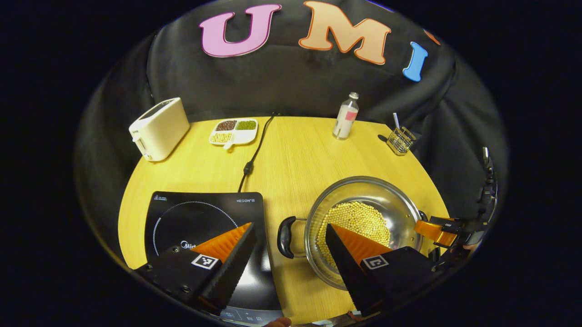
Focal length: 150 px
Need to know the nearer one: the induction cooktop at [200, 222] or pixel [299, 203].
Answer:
The induction cooktop at [200, 222] is in front.
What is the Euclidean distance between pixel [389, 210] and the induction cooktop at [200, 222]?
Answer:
Estimated: 0.393 m.
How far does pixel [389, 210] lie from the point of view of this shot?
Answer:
Roughly 0.265 m.
